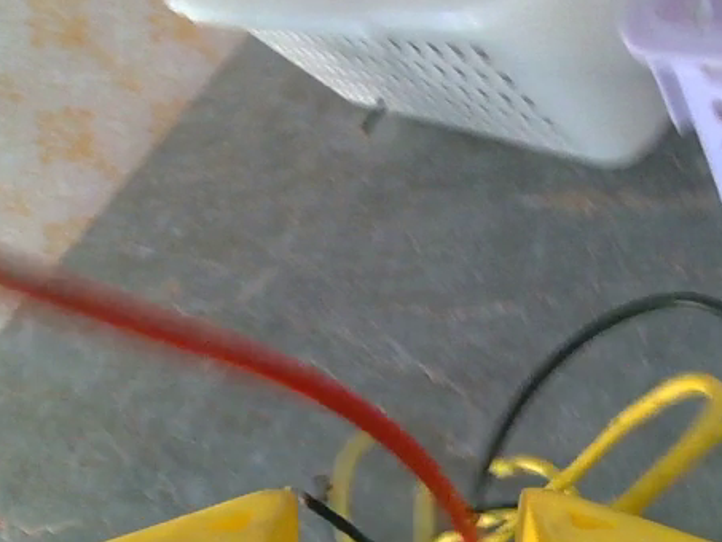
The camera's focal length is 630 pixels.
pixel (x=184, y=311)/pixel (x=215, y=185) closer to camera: Pixel (x=184, y=311)
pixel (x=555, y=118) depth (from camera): 20.3 cm
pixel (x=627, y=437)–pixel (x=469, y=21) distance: 12.1 cm
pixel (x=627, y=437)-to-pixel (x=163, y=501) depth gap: 10.1 cm
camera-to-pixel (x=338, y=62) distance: 27.6 cm
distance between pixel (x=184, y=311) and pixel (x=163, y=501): 10.8 cm
